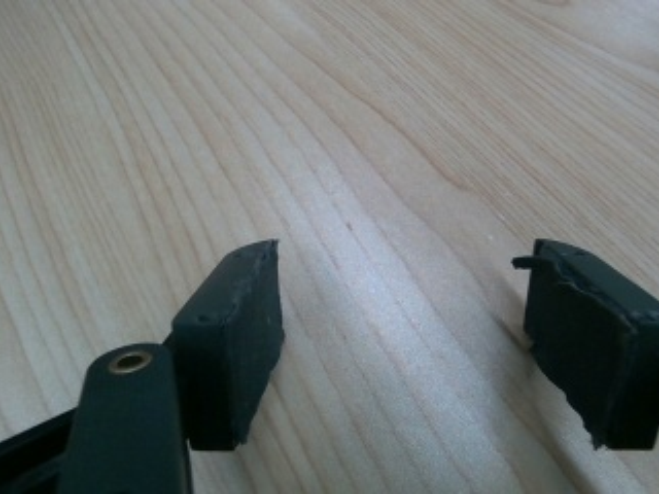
Which one is closer up, the spot at pixel (48, 81) or the spot at pixel (27, 229)?
the spot at pixel (27, 229)
Taking the spot at pixel (639, 336) as the reference, how far behind it is the spot at pixel (25, 377) in depth in cm? Round it.
around 5 cm
How far does the camera sit from the spot at pixel (590, 229) in cm? Round it.
around 12 cm
Please compare the spot at pixel (379, 262) and the spot at pixel (252, 101) and say which is nearer to the camera.
the spot at pixel (379, 262)
What's the spatial distance between the spot at pixel (48, 81) and the spot at pixel (25, 377) in cm? Round it.
around 11 cm
